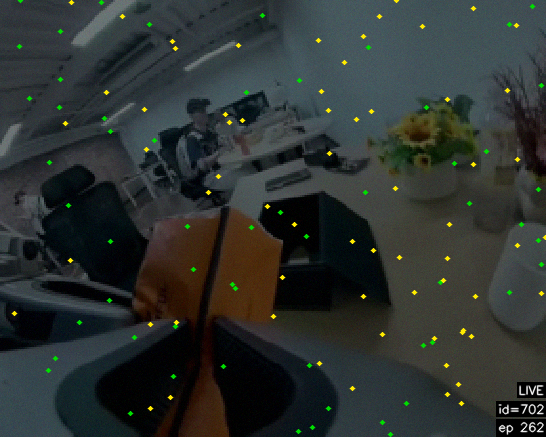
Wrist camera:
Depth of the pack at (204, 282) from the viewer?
approximately 0.11 metres

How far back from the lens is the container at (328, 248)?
approximately 0.29 metres

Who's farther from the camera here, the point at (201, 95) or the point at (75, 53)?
the point at (201, 95)

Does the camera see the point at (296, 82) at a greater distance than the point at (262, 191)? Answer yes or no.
yes

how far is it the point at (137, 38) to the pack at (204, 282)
approximately 4.32 metres

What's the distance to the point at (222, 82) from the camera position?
approximately 4.32 metres

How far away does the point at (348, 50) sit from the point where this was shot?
approximately 1.66 metres

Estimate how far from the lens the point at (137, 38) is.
approximately 2.41 metres

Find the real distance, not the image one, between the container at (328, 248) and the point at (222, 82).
approximately 5.23 metres

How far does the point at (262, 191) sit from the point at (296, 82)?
approximately 4.74 metres

